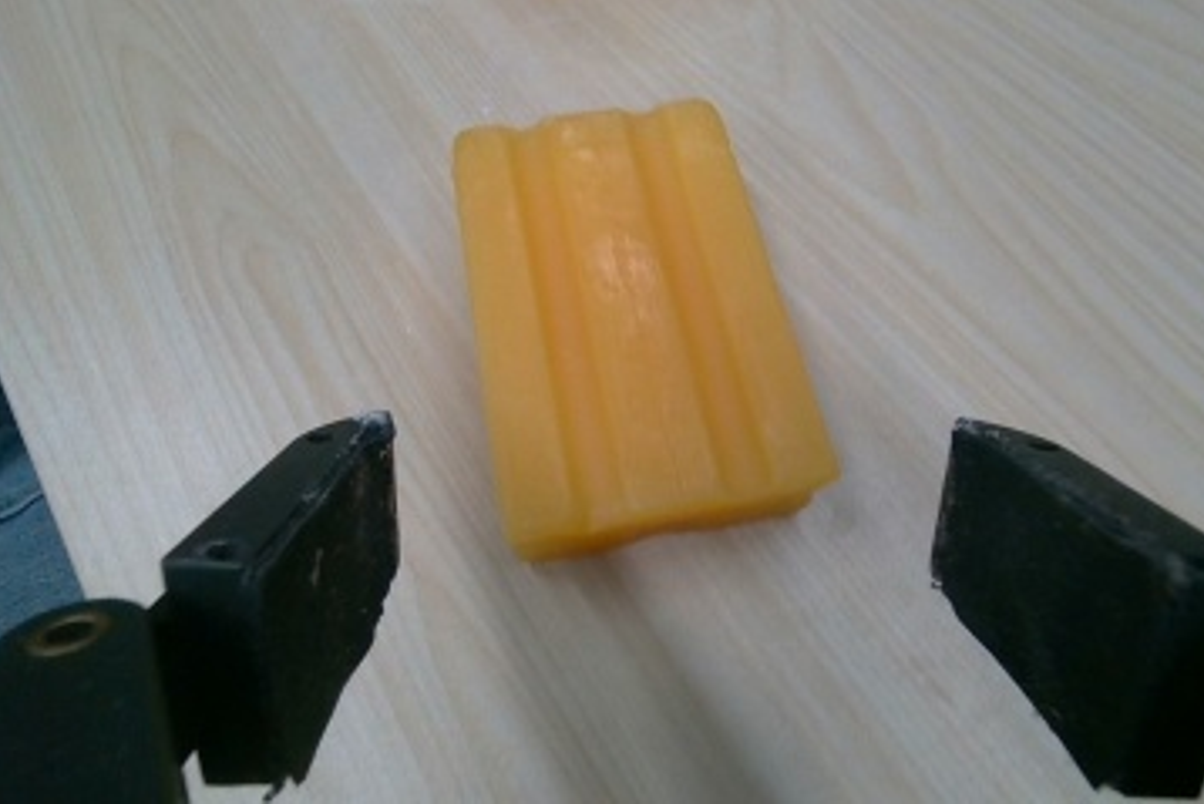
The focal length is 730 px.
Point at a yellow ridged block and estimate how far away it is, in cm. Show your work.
Location: (657, 428)
Opposite edges: (483, 349), (778, 296)
Size in pixels = sqrt((778 - 483)^2 + (349 - 296)^2) = 300 px
Physical size ≈ 6.8 cm
Depth = focal length * physical size / size in pixels = 730 * 6.8 / 300 = 16.5 cm
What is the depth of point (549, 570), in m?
0.173
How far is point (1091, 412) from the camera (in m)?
0.188
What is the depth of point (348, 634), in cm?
8.0
